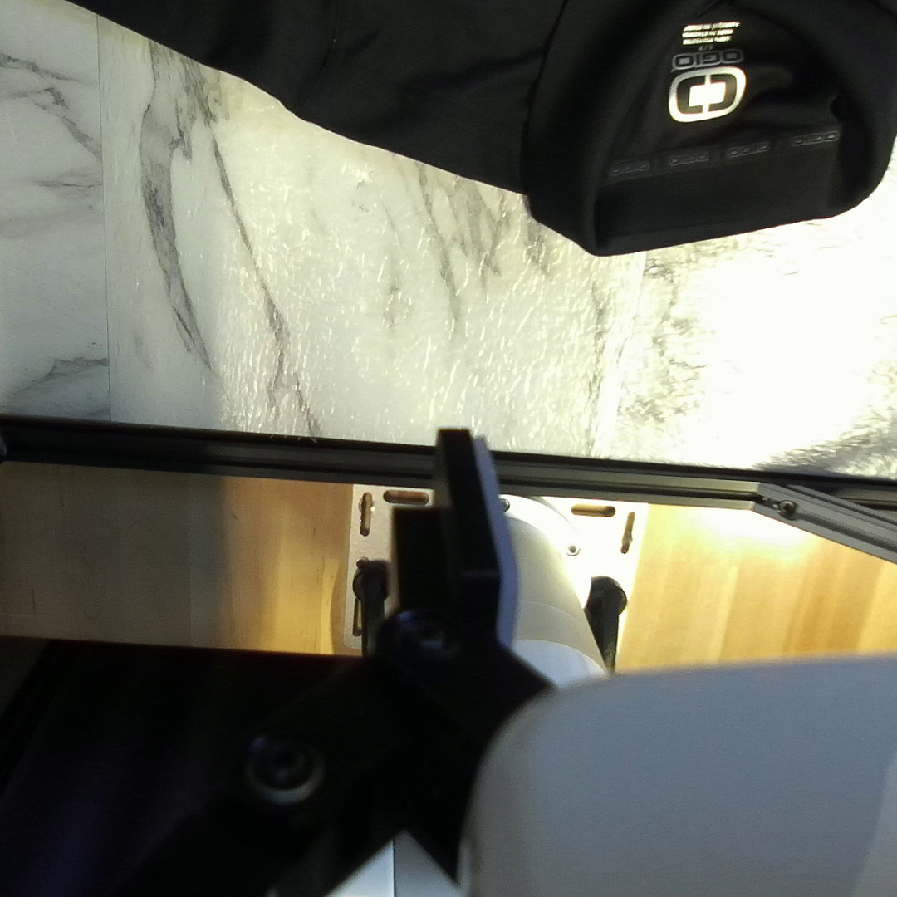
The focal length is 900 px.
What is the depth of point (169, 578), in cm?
60.1
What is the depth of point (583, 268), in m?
0.510
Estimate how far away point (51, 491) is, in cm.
57.8
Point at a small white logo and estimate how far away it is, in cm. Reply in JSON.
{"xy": [708, 88], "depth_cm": 47.0}
